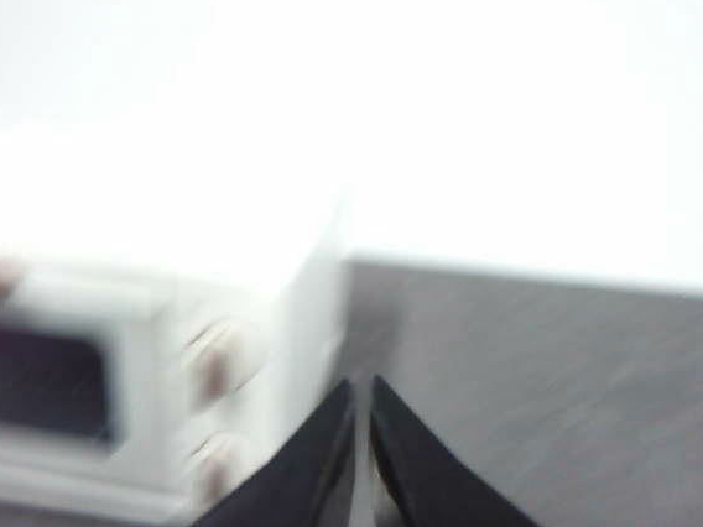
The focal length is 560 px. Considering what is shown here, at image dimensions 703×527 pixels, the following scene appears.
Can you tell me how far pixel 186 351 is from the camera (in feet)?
1.004

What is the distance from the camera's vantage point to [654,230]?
0.708 meters

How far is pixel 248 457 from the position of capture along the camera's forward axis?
13.10 inches

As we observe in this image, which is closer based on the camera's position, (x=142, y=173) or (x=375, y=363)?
(x=142, y=173)

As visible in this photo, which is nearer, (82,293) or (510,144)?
(82,293)

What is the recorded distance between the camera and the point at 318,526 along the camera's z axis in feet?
0.247

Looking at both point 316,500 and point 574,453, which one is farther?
point 574,453

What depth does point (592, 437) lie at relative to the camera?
1.586 ft

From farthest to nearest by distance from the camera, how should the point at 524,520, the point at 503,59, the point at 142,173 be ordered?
the point at 503,59 > the point at 142,173 > the point at 524,520

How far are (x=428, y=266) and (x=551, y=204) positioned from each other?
176mm

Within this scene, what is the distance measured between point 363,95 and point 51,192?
0.406 metres

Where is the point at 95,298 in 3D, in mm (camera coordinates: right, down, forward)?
(-136, 19, 300)

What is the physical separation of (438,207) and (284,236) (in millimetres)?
435

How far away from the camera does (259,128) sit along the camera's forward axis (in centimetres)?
70.6

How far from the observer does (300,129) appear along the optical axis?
701 millimetres

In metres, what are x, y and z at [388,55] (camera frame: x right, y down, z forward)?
(0.043, -0.243, 0.649)

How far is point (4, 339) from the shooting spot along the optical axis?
32.7 centimetres

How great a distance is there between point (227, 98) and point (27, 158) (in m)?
0.320

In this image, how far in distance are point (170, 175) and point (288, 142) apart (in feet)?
1.065

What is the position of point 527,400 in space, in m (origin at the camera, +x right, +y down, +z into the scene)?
(0.165, 0.128, 0.522)

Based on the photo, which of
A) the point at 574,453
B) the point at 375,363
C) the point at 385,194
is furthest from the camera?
the point at 385,194

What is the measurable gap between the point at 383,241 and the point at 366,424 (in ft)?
1.073

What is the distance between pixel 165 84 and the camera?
696 mm
